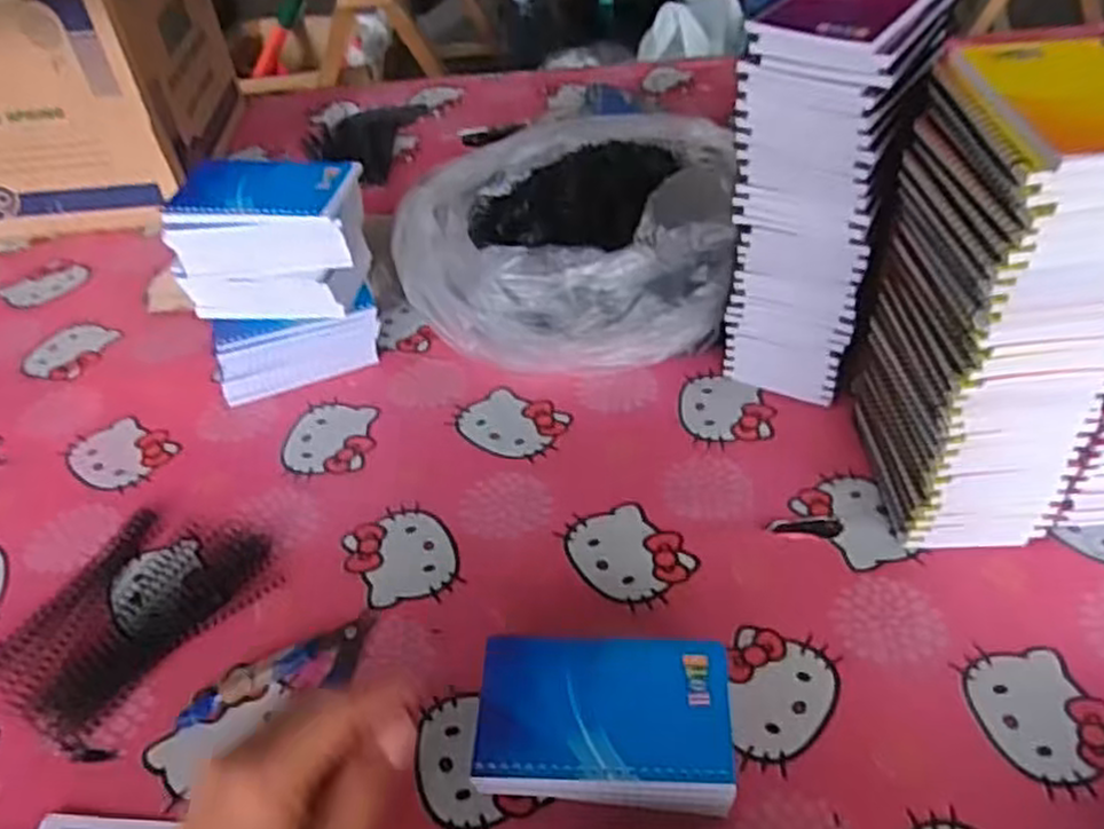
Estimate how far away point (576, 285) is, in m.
0.733
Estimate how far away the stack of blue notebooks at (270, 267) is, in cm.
68.8
